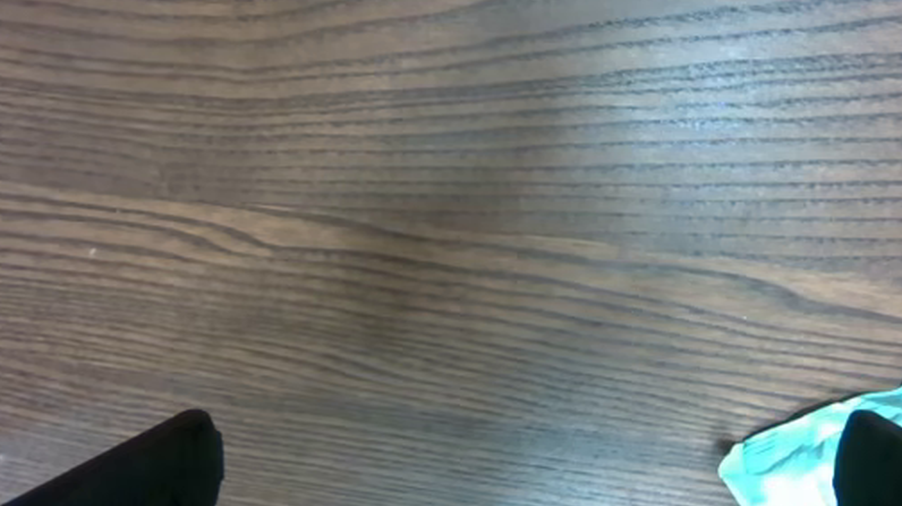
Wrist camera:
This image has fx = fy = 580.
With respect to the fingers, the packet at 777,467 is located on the right.
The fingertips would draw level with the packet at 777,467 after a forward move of 0.083 metres.
